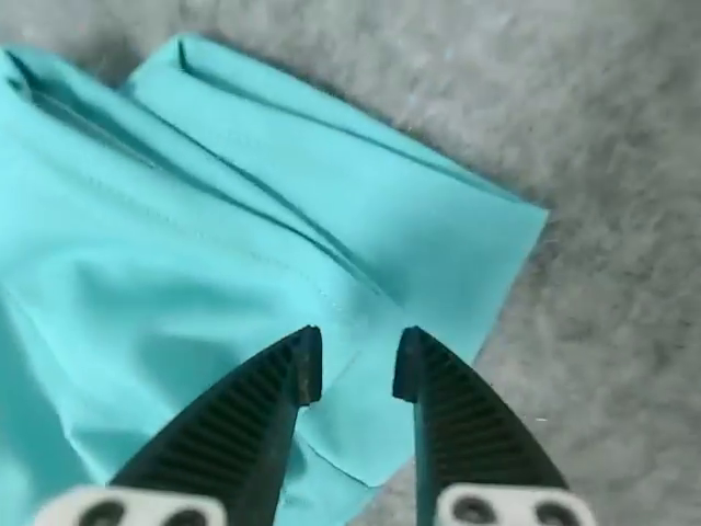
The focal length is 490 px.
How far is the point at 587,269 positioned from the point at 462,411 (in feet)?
0.25

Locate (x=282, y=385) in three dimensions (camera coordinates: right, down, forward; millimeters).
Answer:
(-17, 26, 106)

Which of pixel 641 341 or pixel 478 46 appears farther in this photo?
pixel 641 341

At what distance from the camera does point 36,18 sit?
0.12m

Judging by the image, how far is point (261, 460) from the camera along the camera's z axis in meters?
0.09

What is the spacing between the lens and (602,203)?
0.14 metres

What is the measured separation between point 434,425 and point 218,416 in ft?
0.13

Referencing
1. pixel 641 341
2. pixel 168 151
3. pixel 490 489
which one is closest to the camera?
pixel 490 489

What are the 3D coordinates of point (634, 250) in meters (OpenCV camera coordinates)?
(0.081, -0.004, 0.148)

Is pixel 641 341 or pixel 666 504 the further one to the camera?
pixel 666 504

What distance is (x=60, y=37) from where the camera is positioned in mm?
125

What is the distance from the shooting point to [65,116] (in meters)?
0.12

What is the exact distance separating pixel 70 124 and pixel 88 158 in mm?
10

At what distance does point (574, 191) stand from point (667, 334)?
0.06 meters

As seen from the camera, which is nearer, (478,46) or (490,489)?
(490,489)

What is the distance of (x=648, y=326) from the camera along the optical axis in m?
0.16

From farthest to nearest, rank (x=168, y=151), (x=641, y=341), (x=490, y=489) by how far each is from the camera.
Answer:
(x=641, y=341) > (x=168, y=151) > (x=490, y=489)

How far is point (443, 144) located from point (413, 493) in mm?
121

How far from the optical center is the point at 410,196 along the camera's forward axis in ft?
0.44

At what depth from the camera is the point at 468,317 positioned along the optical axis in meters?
0.15

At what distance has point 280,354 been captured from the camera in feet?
0.38

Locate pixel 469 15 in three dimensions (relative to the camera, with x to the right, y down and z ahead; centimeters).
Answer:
(2.7, -6.3, 12.6)

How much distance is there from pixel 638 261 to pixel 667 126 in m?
0.04
